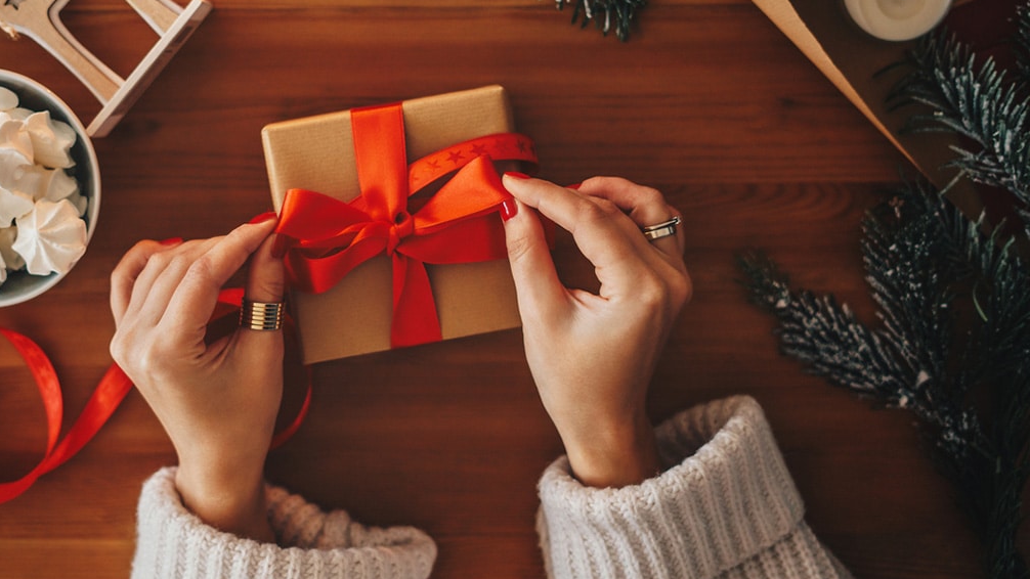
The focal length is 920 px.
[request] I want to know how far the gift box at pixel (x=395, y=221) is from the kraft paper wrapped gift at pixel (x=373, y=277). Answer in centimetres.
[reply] 3.3 centimetres.
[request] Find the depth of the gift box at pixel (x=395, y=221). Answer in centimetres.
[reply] 44.8 centimetres.
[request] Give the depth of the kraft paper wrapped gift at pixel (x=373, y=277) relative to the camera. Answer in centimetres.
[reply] 46.1 centimetres.
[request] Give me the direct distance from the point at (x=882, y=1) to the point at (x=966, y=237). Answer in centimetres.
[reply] 12.8 centimetres.
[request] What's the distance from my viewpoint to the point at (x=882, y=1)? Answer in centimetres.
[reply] 46.2 centimetres.
